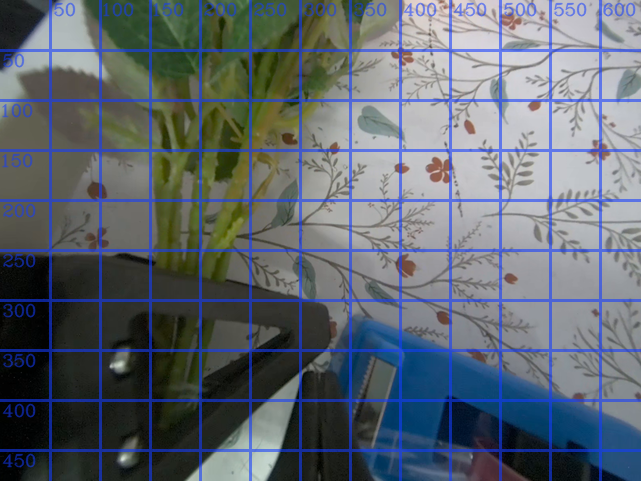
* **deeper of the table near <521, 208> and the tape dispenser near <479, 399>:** table
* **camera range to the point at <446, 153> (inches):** 6.5
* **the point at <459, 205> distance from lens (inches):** 6.2
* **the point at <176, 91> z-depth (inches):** 3.3
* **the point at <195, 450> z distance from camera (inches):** 2.9
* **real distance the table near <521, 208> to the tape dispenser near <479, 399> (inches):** 4.5
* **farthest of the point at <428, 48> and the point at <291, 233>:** point at <428, 48>
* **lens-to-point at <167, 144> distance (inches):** 3.3
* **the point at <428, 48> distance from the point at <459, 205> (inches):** 4.3
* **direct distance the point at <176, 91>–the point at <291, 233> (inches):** 3.2
